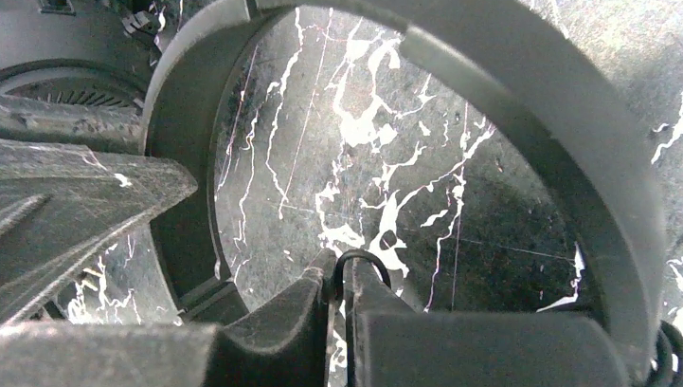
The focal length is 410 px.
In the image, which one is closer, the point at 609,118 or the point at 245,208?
the point at 609,118

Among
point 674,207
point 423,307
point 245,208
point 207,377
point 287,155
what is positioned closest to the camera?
point 207,377

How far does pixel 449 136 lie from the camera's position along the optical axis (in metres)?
0.140

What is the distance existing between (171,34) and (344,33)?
0.110 meters

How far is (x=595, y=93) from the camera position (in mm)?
59

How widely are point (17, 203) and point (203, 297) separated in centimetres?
7.3

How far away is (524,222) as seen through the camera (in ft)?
0.427

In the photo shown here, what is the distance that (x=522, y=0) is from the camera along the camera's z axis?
0.390 ft

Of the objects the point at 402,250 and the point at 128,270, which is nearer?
the point at 402,250

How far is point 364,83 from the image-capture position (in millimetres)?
156

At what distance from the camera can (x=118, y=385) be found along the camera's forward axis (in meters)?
0.031

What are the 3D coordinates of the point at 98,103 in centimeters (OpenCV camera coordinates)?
(-10.1, -3.7, 17.6)

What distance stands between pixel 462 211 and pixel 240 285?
0.136 metres

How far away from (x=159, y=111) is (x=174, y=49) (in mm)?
21

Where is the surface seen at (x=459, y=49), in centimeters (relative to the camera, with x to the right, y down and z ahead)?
(1.6, -2.0, 5.6)

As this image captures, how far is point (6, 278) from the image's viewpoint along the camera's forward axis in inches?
4.39

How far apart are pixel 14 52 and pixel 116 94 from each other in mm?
35

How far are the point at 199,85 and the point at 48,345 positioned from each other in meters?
0.086

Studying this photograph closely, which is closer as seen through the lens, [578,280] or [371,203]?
[578,280]

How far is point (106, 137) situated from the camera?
0.370 ft

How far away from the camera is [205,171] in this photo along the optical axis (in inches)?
5.32

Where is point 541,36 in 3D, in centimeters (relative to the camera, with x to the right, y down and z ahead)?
(3.0, -2.3, 6.0)

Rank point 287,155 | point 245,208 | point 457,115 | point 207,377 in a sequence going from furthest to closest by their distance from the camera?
point 245,208 > point 287,155 > point 457,115 > point 207,377
